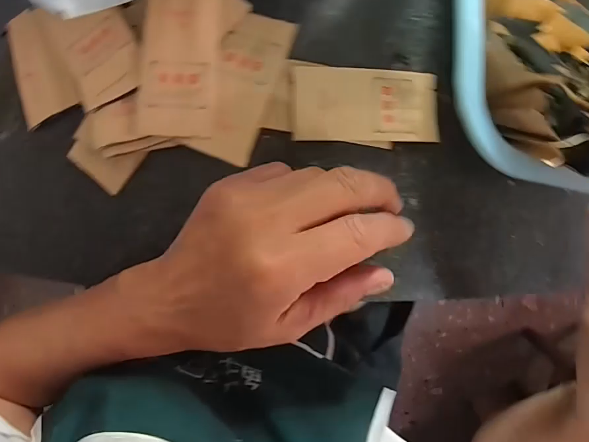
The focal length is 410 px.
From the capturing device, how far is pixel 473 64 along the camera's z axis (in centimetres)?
19.8

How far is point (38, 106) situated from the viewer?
260 mm

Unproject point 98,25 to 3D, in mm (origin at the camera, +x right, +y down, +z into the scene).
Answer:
(-142, -143, 247)

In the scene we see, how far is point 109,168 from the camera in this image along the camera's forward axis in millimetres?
265

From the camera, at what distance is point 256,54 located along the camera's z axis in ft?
0.868

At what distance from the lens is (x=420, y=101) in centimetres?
27.9

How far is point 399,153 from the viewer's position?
0.289 metres

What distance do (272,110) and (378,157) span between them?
0.084 m

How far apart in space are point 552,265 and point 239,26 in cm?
33.0

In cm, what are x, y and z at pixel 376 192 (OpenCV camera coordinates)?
(4.0, -1.4, 19.6)

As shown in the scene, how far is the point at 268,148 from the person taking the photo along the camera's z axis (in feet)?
0.938

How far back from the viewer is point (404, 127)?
0.279 m

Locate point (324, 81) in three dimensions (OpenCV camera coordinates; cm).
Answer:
(2.2, -9.6, 27.0)

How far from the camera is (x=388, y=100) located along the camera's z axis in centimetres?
27.8
